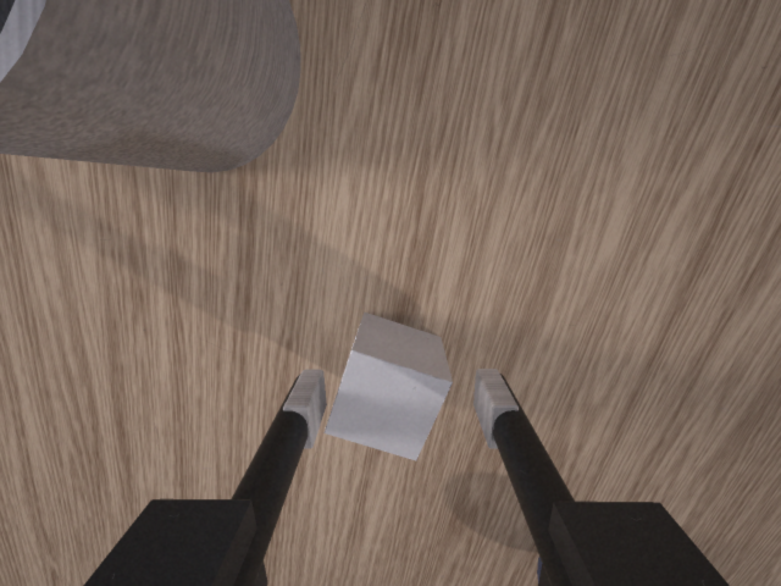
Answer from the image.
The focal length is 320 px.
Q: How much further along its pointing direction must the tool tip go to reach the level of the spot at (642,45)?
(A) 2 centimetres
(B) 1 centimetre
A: (A)
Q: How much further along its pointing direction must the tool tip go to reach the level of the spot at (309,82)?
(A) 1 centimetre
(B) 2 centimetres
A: (B)
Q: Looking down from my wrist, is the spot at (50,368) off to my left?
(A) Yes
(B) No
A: (A)
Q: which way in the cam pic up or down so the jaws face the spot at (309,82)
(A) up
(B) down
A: (A)
